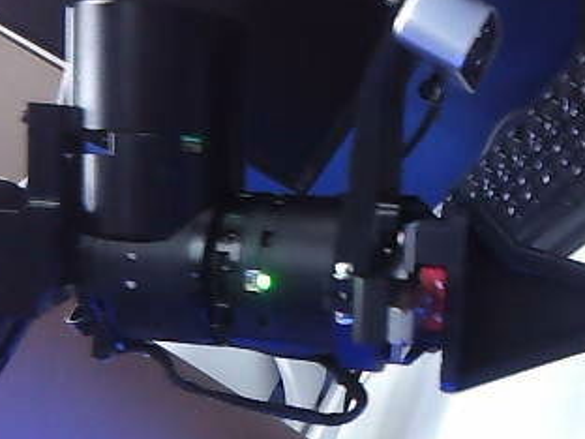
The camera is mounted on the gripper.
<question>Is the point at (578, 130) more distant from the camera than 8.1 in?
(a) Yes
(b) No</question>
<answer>a</answer>
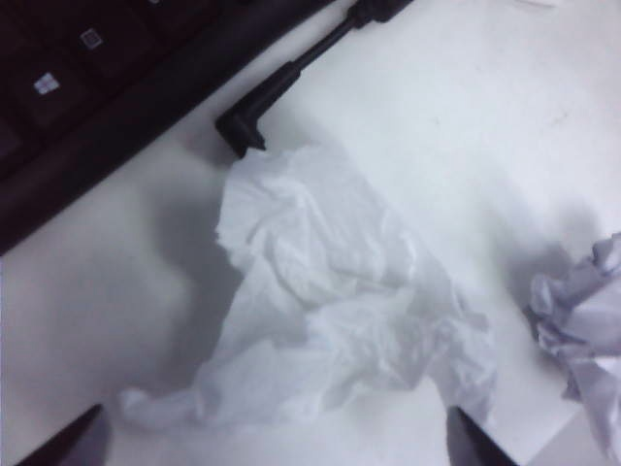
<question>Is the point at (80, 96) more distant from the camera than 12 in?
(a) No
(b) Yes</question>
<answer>a</answer>
